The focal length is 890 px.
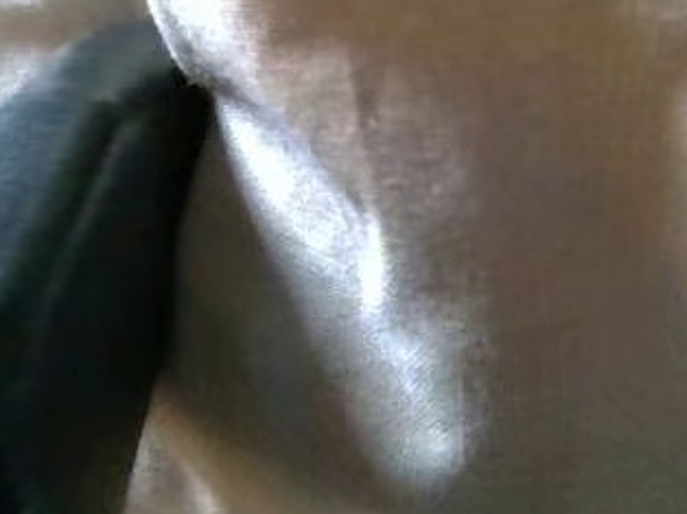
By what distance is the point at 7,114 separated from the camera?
67 mm

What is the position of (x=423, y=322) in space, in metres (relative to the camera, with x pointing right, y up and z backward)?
(0.006, -0.005, -0.071)

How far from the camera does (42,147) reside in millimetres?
64

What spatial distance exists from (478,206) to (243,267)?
22 mm

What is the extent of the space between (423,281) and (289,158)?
14 mm

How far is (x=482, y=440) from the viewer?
0.07m

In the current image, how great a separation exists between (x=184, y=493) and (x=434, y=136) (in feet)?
0.15

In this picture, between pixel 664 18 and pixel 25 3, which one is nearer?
pixel 664 18

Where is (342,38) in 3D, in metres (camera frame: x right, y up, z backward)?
(0.000, 0.015, -0.061)

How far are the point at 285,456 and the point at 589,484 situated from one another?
0.089 ft

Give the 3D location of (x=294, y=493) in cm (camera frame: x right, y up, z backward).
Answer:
(-0.5, -2.2, -8.4)

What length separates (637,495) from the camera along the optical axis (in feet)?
0.24

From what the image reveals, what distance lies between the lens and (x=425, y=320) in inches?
2.78

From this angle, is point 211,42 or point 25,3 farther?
point 25,3

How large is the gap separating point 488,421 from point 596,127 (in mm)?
27

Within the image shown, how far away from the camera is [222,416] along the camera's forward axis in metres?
0.08

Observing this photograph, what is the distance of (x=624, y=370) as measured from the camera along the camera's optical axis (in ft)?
0.23

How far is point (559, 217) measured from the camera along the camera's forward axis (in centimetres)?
6.5

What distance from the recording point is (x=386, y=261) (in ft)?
0.23
